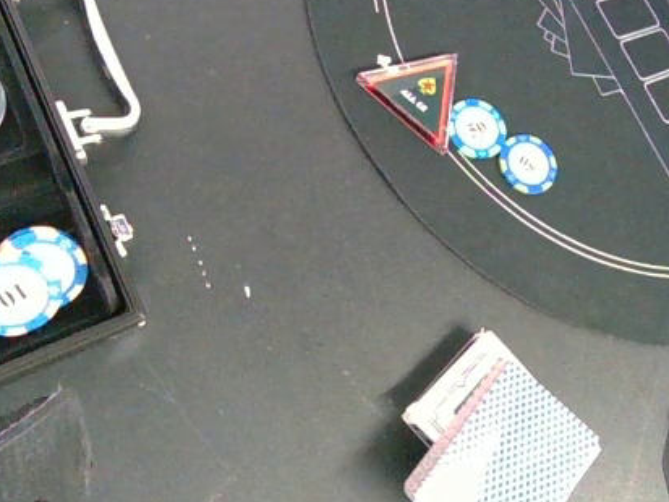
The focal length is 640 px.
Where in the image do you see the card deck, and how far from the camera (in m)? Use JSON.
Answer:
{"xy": [501, 470], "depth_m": 0.310}

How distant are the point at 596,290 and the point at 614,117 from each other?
126 millimetres

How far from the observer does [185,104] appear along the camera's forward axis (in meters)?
0.362

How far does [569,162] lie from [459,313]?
130 mm

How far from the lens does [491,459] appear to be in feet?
1.016

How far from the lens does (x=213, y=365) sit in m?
0.331

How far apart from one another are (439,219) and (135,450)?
20.3cm

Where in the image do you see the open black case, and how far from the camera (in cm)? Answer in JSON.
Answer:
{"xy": [33, 130], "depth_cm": 31.6}

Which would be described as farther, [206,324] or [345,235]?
[345,235]

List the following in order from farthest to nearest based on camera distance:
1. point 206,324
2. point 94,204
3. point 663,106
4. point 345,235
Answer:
point 663,106
point 345,235
point 206,324
point 94,204

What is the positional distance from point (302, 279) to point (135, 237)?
0.296 feet

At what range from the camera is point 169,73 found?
0.364 metres

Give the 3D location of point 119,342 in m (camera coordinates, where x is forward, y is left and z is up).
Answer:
(0.324, 0.107, -0.045)

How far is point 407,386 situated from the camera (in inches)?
13.70

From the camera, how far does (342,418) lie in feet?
1.106

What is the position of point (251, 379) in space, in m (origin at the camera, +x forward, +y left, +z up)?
(0.333, 0.042, -0.065)

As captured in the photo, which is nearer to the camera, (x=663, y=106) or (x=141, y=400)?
(x=141, y=400)

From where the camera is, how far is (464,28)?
0.412 meters

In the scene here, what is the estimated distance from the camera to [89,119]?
0.324 metres
